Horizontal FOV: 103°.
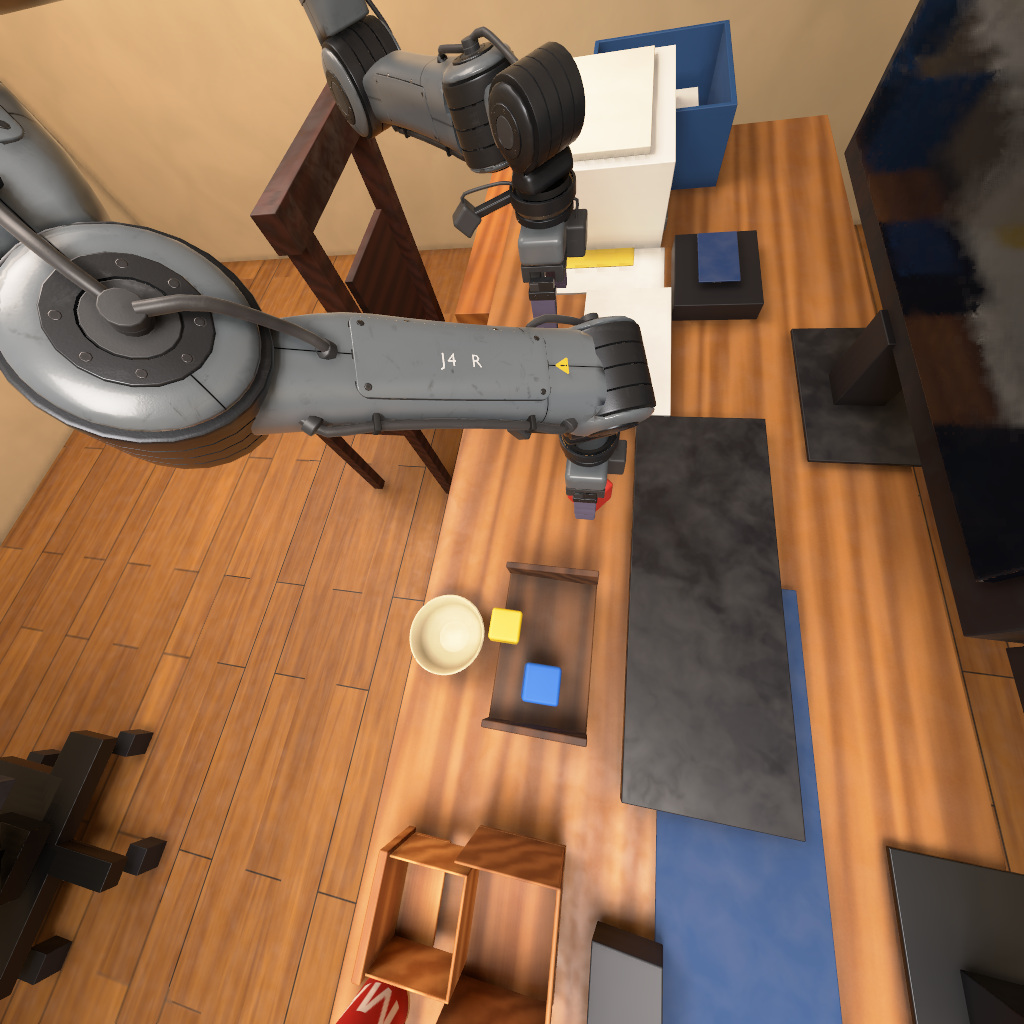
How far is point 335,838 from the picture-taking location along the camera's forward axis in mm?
1276

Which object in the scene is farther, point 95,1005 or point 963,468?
point 95,1005

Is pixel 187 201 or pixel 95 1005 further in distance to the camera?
pixel 187 201

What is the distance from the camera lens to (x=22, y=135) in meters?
0.168

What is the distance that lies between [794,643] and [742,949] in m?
0.376

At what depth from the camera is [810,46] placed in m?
1.411

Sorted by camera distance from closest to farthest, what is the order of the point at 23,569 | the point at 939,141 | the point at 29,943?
the point at 939,141 < the point at 29,943 < the point at 23,569

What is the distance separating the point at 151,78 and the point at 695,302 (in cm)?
262.5

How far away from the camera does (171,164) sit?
6.891ft

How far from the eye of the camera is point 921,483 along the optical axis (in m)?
1.403

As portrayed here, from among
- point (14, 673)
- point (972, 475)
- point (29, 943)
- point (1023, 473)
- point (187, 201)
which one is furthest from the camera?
point (187, 201)

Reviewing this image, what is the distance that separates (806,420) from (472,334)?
0.726m

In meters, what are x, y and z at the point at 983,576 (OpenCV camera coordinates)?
(0.488, 0.067, 0.418)

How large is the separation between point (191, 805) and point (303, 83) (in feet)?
9.336

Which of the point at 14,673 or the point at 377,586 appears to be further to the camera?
the point at 14,673

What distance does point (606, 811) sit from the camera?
566 mm

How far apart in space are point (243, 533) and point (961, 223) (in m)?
2.195

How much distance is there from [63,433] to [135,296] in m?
3.061

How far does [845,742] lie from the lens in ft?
1.813

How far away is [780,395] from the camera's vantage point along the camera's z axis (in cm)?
76.8

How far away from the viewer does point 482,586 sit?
719mm

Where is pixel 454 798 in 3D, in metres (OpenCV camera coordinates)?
(-0.085, 0.426, 0.601)

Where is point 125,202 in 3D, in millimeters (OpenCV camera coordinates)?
(-2232, -1787, 2335)
